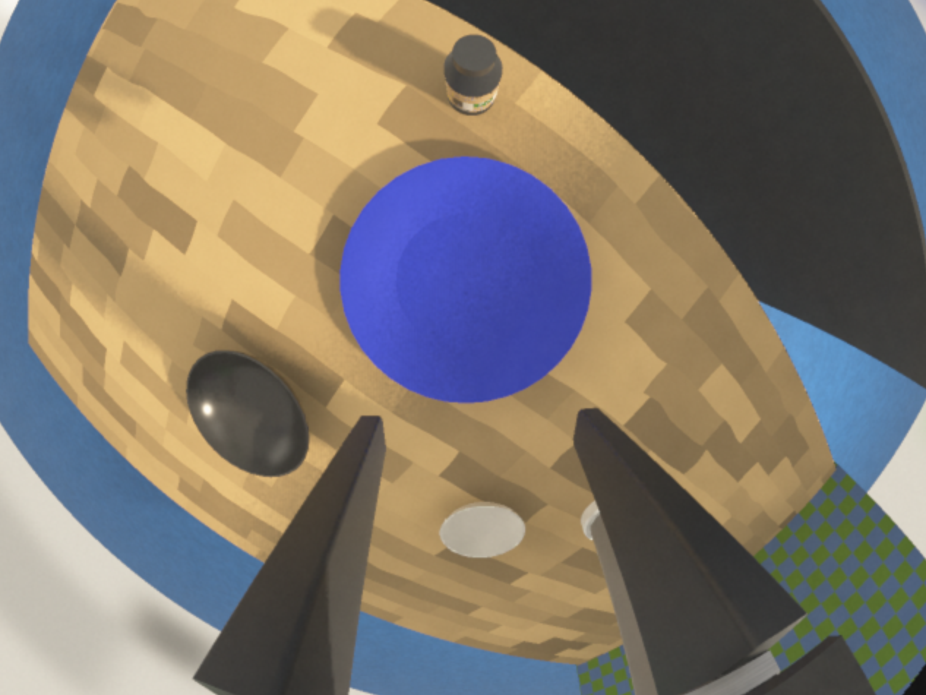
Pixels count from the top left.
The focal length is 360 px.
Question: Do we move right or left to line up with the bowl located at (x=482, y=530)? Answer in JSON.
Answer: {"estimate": "right"}

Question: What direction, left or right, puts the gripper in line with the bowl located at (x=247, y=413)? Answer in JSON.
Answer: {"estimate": "left"}

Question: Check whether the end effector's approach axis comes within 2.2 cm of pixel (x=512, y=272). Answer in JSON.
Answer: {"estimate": false}

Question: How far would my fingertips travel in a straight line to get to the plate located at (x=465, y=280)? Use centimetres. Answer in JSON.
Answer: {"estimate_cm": 24.6}

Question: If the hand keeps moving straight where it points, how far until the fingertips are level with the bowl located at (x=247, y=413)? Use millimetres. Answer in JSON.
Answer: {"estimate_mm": 258}

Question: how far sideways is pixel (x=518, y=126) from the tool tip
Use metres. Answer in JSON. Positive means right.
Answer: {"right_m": 0.057}

